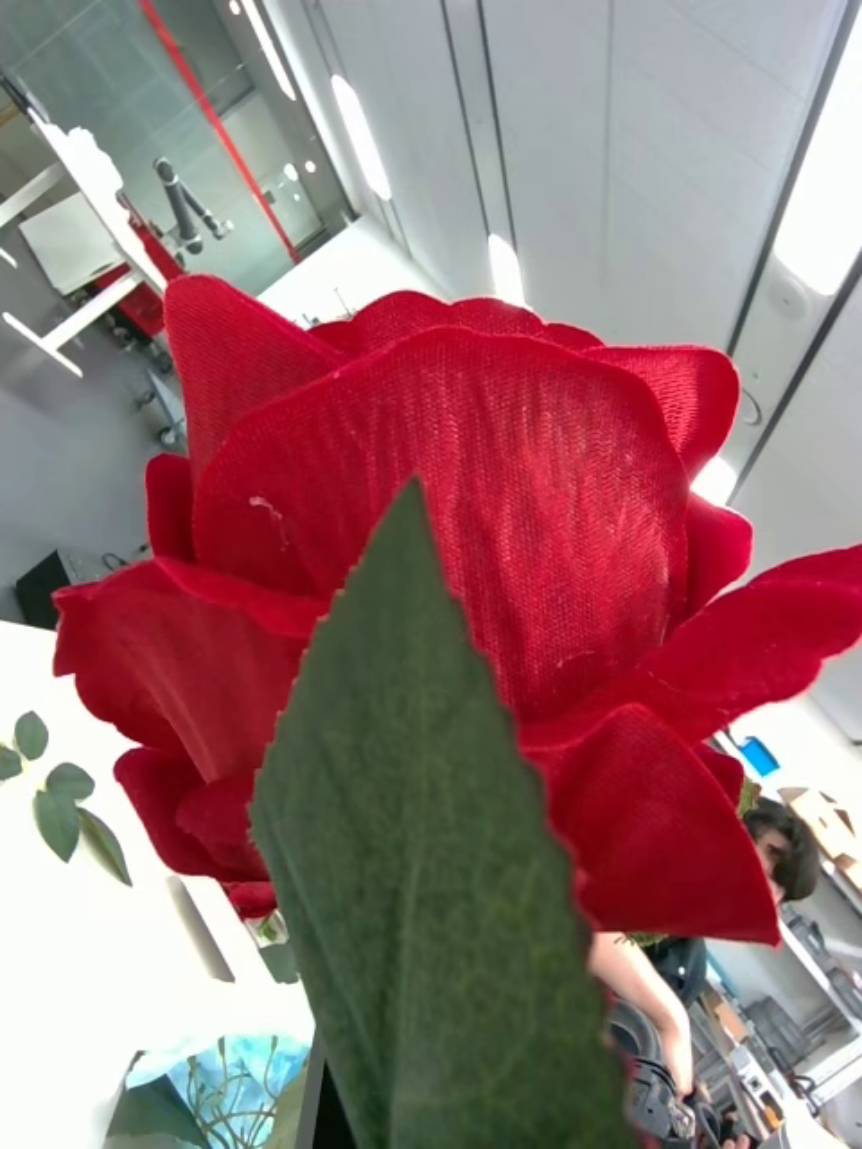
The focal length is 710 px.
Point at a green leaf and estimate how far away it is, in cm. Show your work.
Pixel: (103, 839)
Edges: (80, 808), (130, 878)
Size in the image = √((130 − 80)² + (878 − 808)²) = 86 px
Real size ≈ 6.8 cm
Depth = focal length × real size / size in the image = 710 × 6.8 / 86 = 56.1 cm
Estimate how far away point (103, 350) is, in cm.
517.7
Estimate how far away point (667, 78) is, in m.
2.695
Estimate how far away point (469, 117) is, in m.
4.114
